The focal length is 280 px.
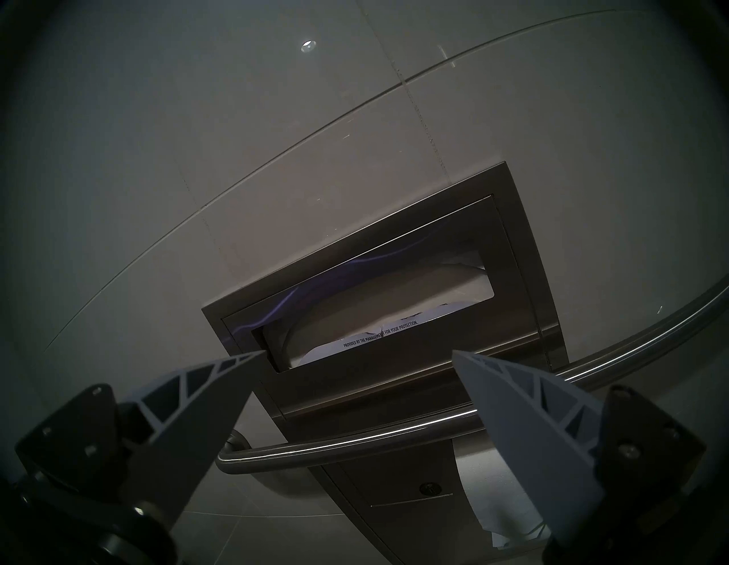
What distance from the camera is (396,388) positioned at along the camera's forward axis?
389 mm

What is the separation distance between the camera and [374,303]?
367mm

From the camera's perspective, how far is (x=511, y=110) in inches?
10.22

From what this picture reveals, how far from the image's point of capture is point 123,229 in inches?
15.38

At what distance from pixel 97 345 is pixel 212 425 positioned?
66.1 centimetres

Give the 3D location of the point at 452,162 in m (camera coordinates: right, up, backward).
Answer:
(0.099, 0.126, -0.287)

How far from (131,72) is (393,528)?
90.4cm

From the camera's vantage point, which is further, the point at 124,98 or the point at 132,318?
the point at 132,318

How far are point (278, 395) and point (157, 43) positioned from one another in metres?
0.552

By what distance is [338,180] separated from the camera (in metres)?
0.314

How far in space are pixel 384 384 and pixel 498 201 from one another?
0.918 ft

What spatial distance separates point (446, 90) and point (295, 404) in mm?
460

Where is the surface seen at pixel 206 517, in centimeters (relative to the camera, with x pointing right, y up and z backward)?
(-42.0, -65.2, -62.4)

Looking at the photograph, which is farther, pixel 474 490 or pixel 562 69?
pixel 474 490

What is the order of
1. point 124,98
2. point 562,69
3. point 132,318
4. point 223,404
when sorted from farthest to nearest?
point 132,318 > point 124,98 > point 562,69 > point 223,404

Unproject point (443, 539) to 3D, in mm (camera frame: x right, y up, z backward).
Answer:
(166, -512, -459)

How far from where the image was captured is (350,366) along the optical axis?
0.386 meters

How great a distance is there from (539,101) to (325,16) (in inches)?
9.85

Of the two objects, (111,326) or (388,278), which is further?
(111,326)

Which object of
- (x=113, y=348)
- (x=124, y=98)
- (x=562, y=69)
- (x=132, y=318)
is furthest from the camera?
(x=113, y=348)

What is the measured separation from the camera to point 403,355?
367 mm

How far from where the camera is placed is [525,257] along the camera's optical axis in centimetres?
29.5

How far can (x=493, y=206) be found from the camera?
28.5cm
